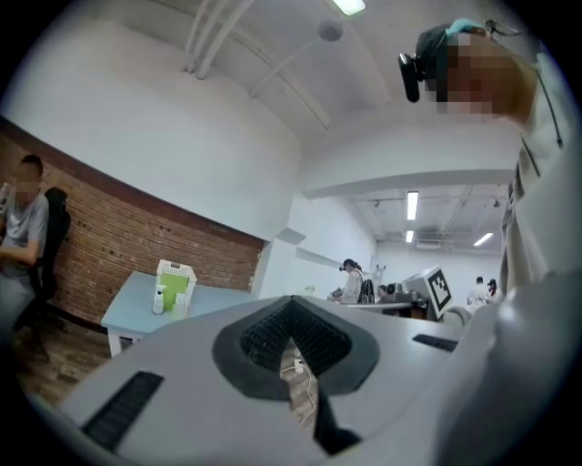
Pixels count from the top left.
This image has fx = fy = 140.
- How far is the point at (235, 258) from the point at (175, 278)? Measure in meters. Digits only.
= 0.87
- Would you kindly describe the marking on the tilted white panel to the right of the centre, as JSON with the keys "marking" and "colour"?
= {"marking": "square fiducial-style marker", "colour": "black and white"}
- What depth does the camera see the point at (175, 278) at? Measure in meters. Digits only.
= 0.62
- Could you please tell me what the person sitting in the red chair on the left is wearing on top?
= The chair is black; a grey T-shirt.
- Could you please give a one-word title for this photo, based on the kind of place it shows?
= Workspace
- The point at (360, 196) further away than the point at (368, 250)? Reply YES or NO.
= NO
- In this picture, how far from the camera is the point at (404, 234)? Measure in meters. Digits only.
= 4.29
